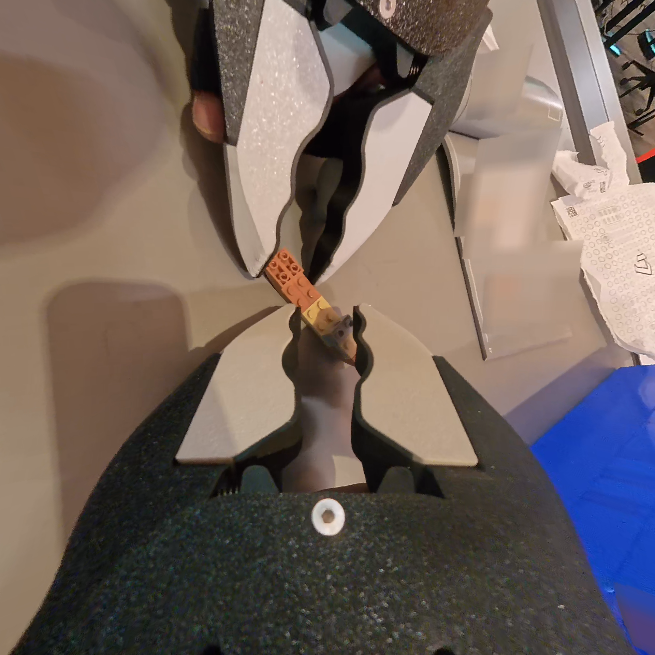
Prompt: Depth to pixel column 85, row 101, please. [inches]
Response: ~4.9 inches

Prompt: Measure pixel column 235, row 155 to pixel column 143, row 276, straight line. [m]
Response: ~0.068 meters

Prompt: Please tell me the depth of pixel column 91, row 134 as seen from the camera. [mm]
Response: ~124 millimeters

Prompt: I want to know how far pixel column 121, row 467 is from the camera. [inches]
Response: ~2.4 inches

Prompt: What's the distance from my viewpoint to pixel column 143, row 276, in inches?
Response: ~4.9 inches

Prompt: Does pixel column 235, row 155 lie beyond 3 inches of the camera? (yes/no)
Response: yes

